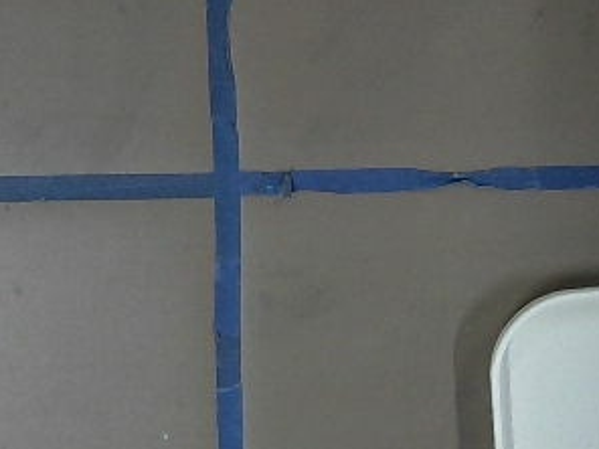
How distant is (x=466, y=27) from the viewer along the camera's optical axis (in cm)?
35.8

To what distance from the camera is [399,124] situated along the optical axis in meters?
0.366

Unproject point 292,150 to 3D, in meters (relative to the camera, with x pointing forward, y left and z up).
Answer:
(0.367, 0.003, 0.029)

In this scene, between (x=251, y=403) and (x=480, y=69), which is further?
(x=251, y=403)

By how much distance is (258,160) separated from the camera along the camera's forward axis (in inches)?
14.45

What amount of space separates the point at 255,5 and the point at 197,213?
0.084m

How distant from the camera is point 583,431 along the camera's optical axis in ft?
1.305

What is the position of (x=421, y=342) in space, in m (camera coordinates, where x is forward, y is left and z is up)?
(0.387, -0.051, -0.049)

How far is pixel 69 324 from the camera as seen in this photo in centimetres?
37.9

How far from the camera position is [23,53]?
0.354m

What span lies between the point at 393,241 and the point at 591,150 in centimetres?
8.9

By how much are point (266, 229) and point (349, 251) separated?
34 millimetres

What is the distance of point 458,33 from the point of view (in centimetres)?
35.9

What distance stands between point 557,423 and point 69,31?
0.254 metres

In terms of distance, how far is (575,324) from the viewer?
0.387 metres

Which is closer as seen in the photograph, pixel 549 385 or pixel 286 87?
pixel 286 87

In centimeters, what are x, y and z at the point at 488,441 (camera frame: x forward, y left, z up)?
(39.8, -8.0, -9.2)

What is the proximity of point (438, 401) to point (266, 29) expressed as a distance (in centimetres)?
16.9

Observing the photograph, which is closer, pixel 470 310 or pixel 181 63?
pixel 181 63

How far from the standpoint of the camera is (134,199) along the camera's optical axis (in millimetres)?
368
